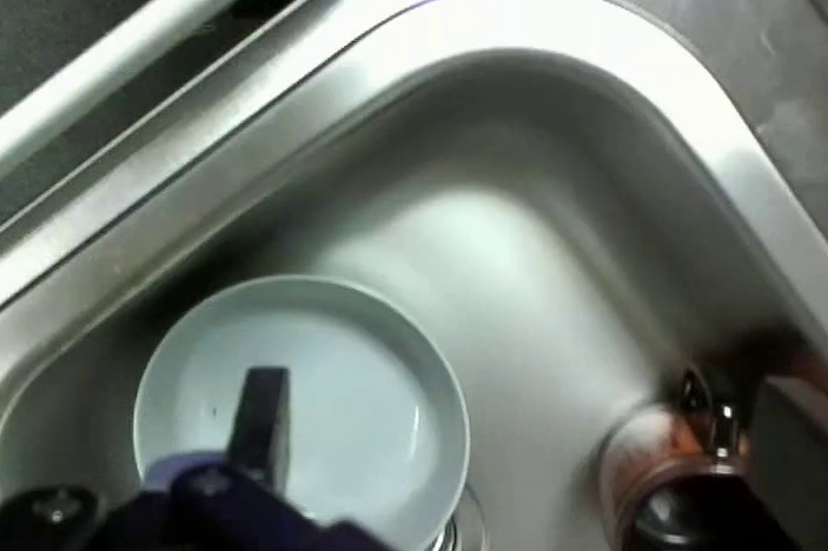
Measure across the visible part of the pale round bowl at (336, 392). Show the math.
Actual span ≈ 17.3 cm
Opposite edges: (154, 352), (468, 446)
Span in pixels = √((468 - 154)² + (446 - 352)²) = 328 px
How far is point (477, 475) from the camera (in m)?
0.521
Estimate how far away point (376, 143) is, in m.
0.456
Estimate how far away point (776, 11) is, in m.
0.336
